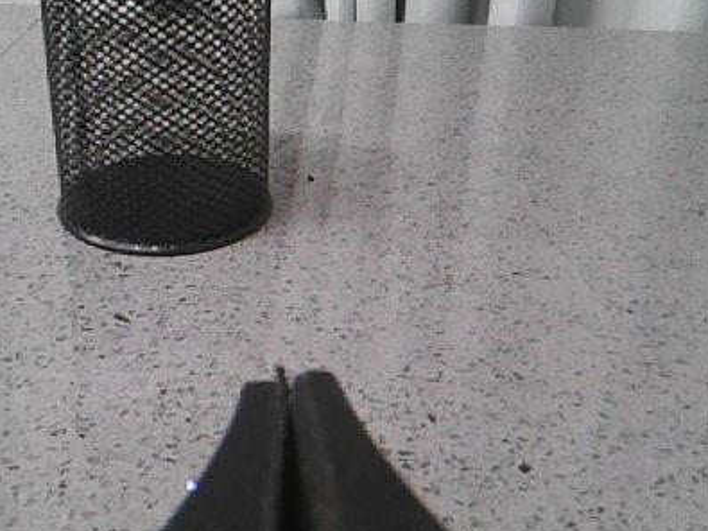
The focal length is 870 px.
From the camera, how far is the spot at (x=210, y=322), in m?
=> 0.271
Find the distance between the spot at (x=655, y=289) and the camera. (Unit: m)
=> 0.305
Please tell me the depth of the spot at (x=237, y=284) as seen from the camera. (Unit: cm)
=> 29.0
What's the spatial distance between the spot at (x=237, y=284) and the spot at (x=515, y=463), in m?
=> 0.109
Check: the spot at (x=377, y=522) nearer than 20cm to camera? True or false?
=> true
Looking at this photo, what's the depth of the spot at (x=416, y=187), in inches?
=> 14.3
